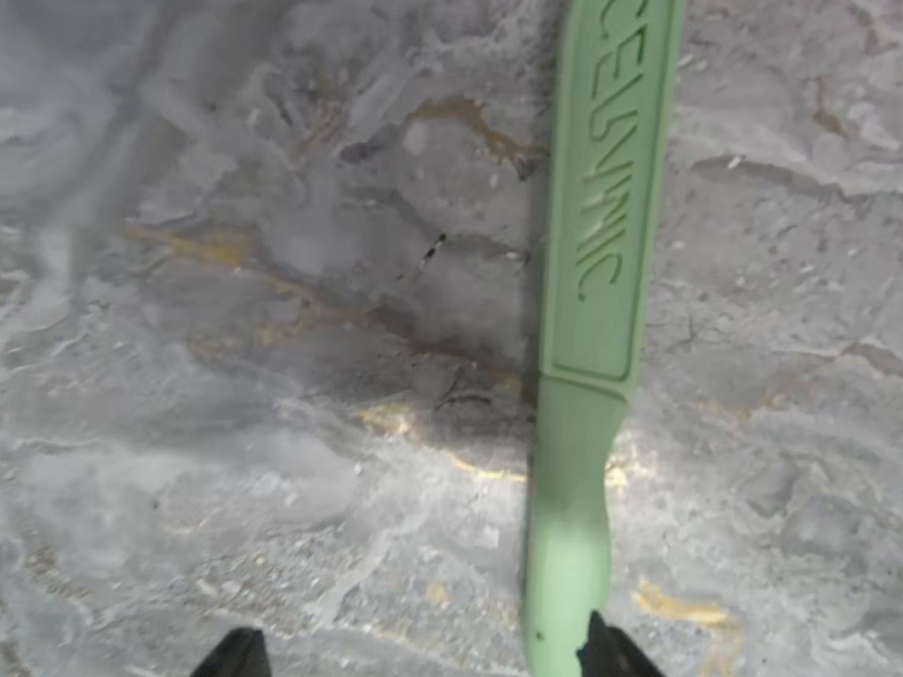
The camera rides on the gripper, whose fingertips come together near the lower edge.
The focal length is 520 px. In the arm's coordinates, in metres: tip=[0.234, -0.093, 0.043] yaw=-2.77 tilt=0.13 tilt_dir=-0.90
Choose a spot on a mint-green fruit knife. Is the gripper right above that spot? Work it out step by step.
Mint-green fruit knife: at (595, 248)
Spot straight below the gripper: (433, 528)
Gap right in the picture ≈ 0.032 m
Gap up in the picture ≈ 0.065 m
Picture right, in the arm's axes = (cos(yaw), sin(yaw)) = (cos(-2.77), sin(-2.77)) = (-0.932, -0.363)
Picture up, in the arm's axes = (-sin(yaw), cos(yaw)) = (0.363, -0.932)
Move = gap right * picture right + gap up * picture up = 0.032 * (-0.932, -0.363) + 0.065 * (0.363, -0.932) = (-0.006, -0.072) m
Goal = tip + move = (0.234, -0.093) + (-0.006, -0.072) = (0.228, -0.165) m
Distance to move = sqrt((-0.006)^2 + (-0.072)^2) = 0.072 m
Lined up (within 0.02 m)? 0.072 >= 0.02, so no
